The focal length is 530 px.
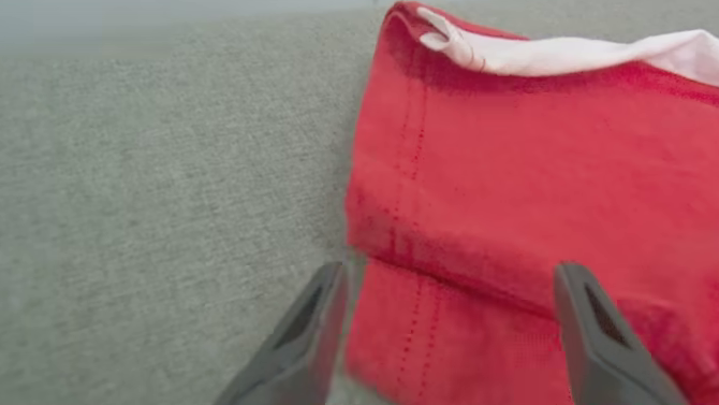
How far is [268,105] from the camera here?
17.5cm

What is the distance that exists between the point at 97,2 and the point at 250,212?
8.79 inches

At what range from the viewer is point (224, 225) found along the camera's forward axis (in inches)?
5.59

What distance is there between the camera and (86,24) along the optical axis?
1.026 feet

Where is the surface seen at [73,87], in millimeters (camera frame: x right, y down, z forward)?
(-86, -35, 174)

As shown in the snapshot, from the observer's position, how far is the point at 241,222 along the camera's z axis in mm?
143

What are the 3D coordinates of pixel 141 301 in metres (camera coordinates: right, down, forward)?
(-0.049, 0.023, 0.127)

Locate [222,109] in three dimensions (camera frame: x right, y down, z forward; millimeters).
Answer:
(-42, -29, 173)

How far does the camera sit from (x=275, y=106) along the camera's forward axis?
175 millimetres

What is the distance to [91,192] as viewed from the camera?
5.73 inches

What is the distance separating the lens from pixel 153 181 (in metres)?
0.150

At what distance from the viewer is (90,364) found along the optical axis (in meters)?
0.117

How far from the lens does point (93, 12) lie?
30.9 cm
